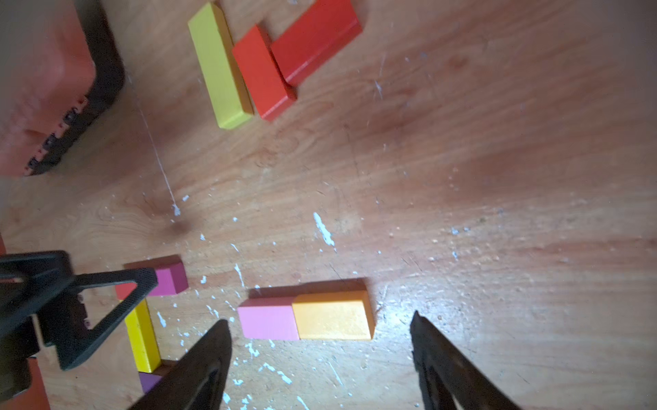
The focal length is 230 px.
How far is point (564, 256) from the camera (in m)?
0.129
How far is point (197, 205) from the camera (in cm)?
24.5
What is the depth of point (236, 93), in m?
0.191
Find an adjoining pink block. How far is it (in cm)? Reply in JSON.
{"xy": [268, 313], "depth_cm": 20.0}
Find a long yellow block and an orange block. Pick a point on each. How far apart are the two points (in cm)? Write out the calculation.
Long yellow block: at (138, 320), depth ≈ 29.2 cm
Orange block: at (272, 94), depth ≈ 17.7 cm
Difference in the image plane ≈ 29.3 cm
Depth difference = 29.2 - 17.7 = 11.5 cm
Distance = √(difference in the image plane² + depth difference²) = √(29.3² + 11.5²) = 31.5 cm
